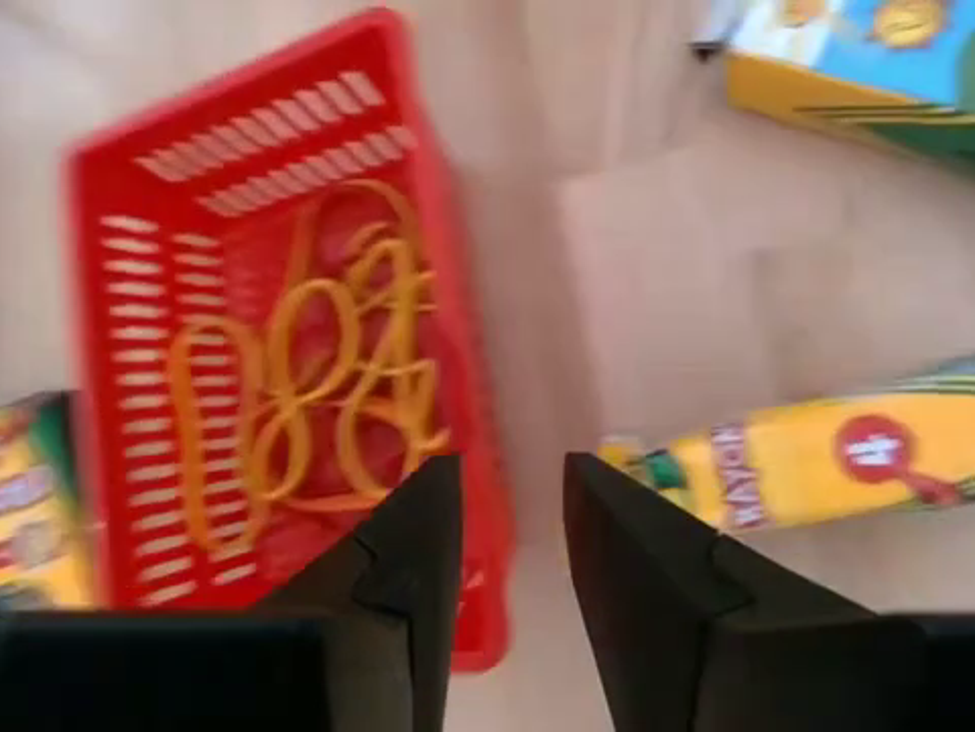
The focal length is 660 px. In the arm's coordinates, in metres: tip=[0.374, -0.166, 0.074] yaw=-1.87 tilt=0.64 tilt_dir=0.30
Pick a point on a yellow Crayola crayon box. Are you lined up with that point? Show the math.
Yellow Crayola crayon box: at (935, 440)
Going straight down, the gripper lands at: (607, 484)
Offset right in the picture ≈ 0.073 m
Offset up in the picture ≈ 0.009 m
Picture right, in the arm's axes = (cos(yaw), sin(yaw)) = (cos(-1.87), sin(-1.87)) = (-0.295, -0.956)
Picture up, in the arm's axes = (-sin(yaw), cos(yaw)) = (0.956, -0.295)
Move = offset right × picture right + offset up × picture up = 0.073 × (-0.295, -0.956) + 0.009 × (0.956, -0.295) = (-0.013, -0.072) m
New position = tip + move = (0.374, -0.166) + (-0.013, -0.072) = (0.361, -0.238) m
Length of the move = √((-0.013)² + (-0.072)²) = 0.073 m
Lined up (within 0.02 m)? 0.073 ≥ 0.02, so no
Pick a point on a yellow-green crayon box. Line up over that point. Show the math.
Yellow-green crayon box: at (949, 80)
Going straight down, the gripper lands at: (607, 484)
Offset right in the picture ≈ 0.082 m
Offset up in the picture ≈ 0.085 m
Picture right, in the arm's axes = (cos(yaw), sin(yaw)) = (cos(-1.87), sin(-1.87)) = (-0.295, -0.956)
Picture up, in the arm's axes = (-sin(yaw), cos(yaw)) = (0.956, -0.295)
Move = offset right × picture right + offset up × picture up = 0.082 × (-0.295, -0.956) + 0.085 × (0.956, -0.295) = (0.057, -0.103) m
New position = tip + move = (0.374, -0.166) + (0.057, -0.103) = (0.431, -0.269) m
Length of the move = √(0.057² + (-0.103)²) = 0.118 m
Lined up before moving (within 0.02 m)? 0.118 ≥ 0.02, so no
